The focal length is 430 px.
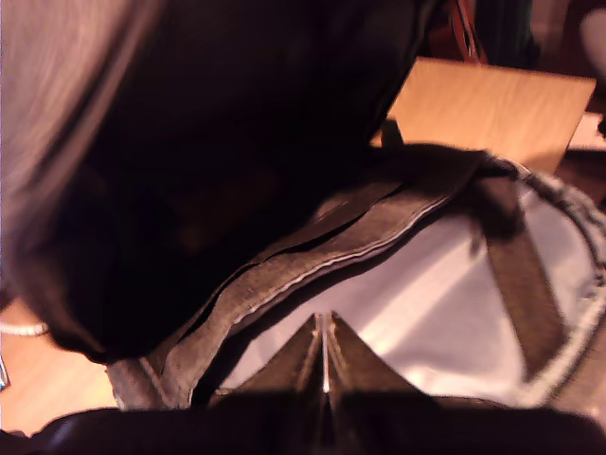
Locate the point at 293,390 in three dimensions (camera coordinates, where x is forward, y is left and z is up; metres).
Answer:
(0.087, 0.003, -0.032)

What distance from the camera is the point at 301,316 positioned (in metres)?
0.296

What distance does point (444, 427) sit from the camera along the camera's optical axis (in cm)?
5.4

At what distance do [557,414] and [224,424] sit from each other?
44 mm

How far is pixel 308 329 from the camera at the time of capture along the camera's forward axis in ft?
0.387

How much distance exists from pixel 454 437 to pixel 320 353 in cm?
6.3

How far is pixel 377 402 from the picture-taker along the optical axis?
80 millimetres

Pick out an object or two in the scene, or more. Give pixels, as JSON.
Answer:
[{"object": "zipper band", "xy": [312, 257]}]

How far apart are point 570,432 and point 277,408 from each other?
46 mm

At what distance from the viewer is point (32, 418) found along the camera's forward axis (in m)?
0.482

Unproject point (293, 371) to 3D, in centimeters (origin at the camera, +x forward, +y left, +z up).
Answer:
(9.4, 0.4, -3.0)

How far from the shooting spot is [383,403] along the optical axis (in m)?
0.078

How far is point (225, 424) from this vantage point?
0.056 metres

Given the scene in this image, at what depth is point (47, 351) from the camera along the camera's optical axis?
1.782 feet
